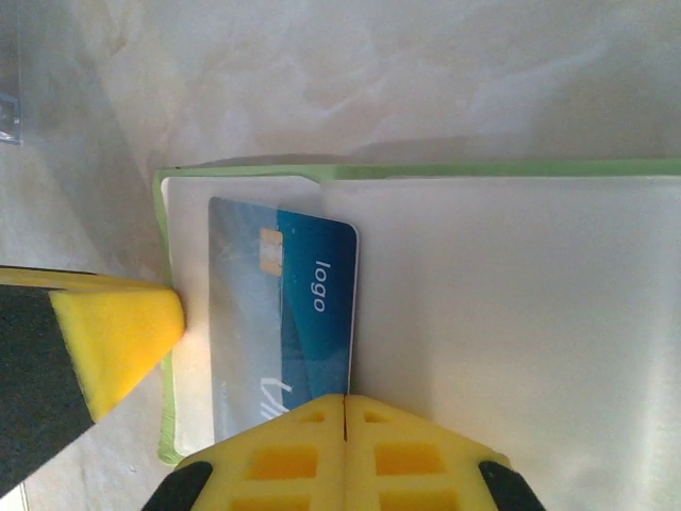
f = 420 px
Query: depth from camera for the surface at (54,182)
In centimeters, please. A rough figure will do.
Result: 19
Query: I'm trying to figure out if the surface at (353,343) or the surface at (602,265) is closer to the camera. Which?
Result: surface at (602,265)
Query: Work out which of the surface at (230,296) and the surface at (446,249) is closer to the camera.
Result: surface at (446,249)
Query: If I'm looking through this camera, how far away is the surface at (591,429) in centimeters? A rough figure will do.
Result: 7
